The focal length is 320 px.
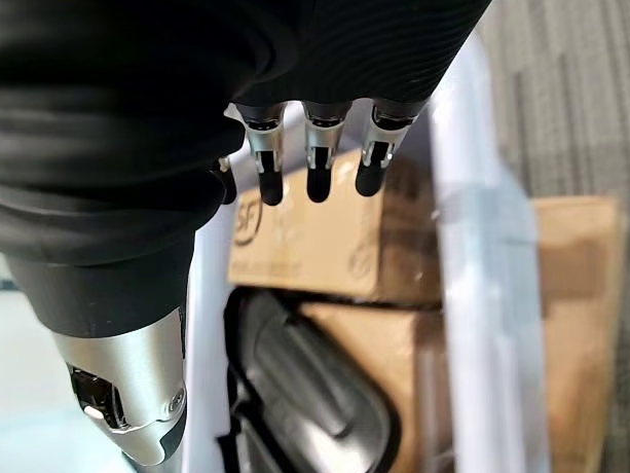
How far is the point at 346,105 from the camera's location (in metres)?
0.128

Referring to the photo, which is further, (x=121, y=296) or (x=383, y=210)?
(x=383, y=210)

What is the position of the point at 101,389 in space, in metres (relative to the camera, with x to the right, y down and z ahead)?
(-0.049, 0.035, 0.072)

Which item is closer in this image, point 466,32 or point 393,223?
point 466,32

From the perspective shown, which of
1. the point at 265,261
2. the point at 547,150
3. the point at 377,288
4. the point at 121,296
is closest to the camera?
the point at 121,296

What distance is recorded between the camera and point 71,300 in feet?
0.191

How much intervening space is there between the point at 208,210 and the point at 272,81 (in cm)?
4.1

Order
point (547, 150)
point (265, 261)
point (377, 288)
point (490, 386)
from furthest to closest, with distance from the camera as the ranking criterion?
point (547, 150) > point (265, 261) > point (377, 288) > point (490, 386)

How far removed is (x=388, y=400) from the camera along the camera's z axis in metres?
0.229

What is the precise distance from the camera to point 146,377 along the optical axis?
7.3 centimetres

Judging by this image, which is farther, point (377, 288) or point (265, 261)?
point (265, 261)

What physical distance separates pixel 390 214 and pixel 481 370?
11.8 cm

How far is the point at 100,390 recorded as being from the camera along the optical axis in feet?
0.235

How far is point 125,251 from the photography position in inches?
2.12

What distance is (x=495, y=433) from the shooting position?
16.8 centimetres

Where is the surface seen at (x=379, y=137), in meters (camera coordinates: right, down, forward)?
(0.028, -0.042, 0.143)

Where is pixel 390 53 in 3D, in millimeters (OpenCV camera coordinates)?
(17, -41, 77)

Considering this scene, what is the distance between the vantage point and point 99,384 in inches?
2.79

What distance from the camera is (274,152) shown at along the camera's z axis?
0.514 ft

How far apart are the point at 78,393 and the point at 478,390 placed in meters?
0.179

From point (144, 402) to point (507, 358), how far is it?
0.574 ft

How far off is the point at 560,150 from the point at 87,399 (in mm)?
663

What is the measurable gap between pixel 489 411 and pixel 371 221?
13.6 centimetres
